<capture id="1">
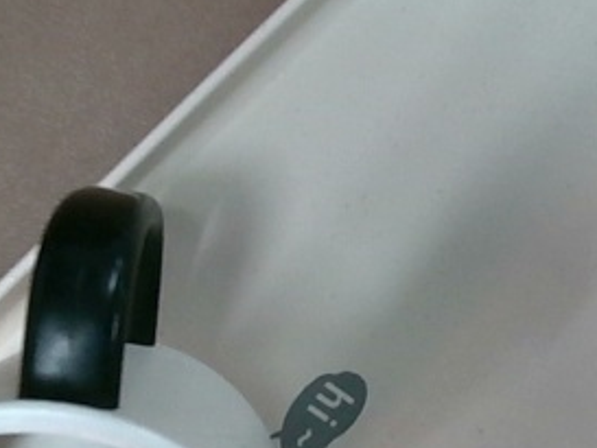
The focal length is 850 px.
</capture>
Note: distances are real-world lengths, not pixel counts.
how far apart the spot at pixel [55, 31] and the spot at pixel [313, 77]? 2.5 in
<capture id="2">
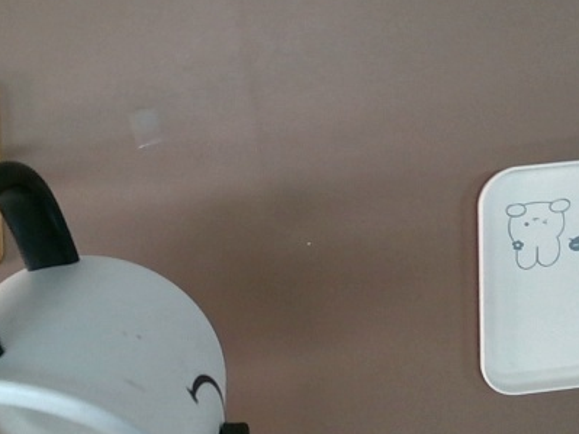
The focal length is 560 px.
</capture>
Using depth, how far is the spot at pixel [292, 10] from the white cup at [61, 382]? 16.7 in
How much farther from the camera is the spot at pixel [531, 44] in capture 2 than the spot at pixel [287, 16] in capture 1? 11.1 in
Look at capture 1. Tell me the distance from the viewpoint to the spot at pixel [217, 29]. 8.6 in
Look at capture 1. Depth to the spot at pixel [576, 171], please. 8.9 in
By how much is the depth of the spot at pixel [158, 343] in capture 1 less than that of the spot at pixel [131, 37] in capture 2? 9.6 in
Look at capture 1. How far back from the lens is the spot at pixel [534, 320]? 8.9 in
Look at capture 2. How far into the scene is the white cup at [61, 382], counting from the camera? 4.1 in
